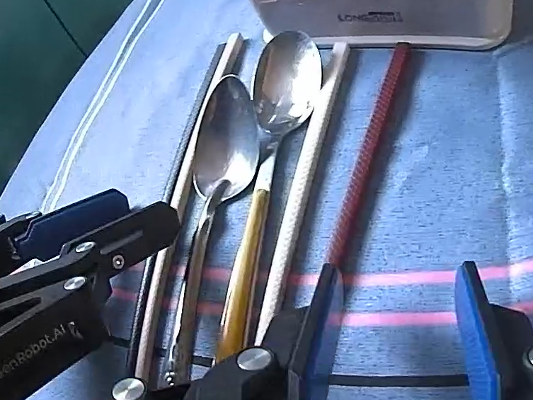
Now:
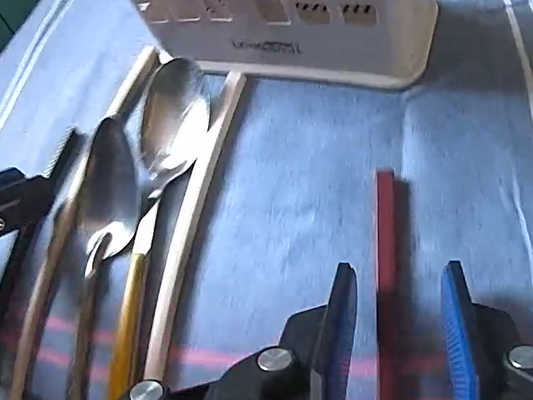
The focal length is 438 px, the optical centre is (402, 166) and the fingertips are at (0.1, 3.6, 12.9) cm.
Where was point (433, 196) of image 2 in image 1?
[531, 129]
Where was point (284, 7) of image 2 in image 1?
out of view
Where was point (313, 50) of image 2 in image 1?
[412, 17]
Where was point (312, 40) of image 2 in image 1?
[412, 8]
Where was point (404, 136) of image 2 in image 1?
[500, 85]
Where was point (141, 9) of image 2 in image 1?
out of view
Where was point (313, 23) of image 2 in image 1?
out of view
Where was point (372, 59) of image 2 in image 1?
[466, 21]
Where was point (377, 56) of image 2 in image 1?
[471, 19]
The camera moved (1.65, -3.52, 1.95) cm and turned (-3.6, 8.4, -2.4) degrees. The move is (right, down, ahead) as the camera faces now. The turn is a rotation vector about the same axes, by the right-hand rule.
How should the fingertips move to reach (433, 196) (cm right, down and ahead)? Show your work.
Same point in image 1: (531, 129)
Lens distortion: small
Corrected for the turn = (531, 129) rotated by (3.6, -8.4, 2.4) degrees = (466, 107)
Shift in y = 107 - 196 = -89 px
Pixels from centre = 107 - 166 = -59 px
Depth = (focal length * move down - pixels from centre * move ahead) / shift = (438 * (-3.52) - (-59) * 1.95) / (-89) = (-1541.76 - (-115.05)) / (-89) = -1426.71 / (-89) = 16.0 cm
Right of the camera = (x - centre x) * depth / focal length = (433 - 402) * 16.0 / 438 = 1.1 cm
Down from the camera = (y - centre y) * depth / focal length = (196 - 166) * 16.0 / 438 = 1.1 cm
Offset = (right, down, depth) - fingertips = (1.1, 1.1, 16.0) - (0.1, 3.6, 12.9) = (1.0, -2.5, 3.1) cm
Is that point where the fingertips would close? no
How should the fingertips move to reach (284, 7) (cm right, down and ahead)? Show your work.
Same point in image 1: out of view, so can't triangulate
Depth ≈ 15.1 cm
Right of the camera ≈ -4.4 cm
Down from the camera ≈ -5.9 cm
Offset = (right, down, depth) - fingertips = (-4.4, -5.9, 15.1) - (0.1, 3.6, 12.9) = (-4.5, -9.5, 2.2) cm
Is that point where the fingertips would close? no
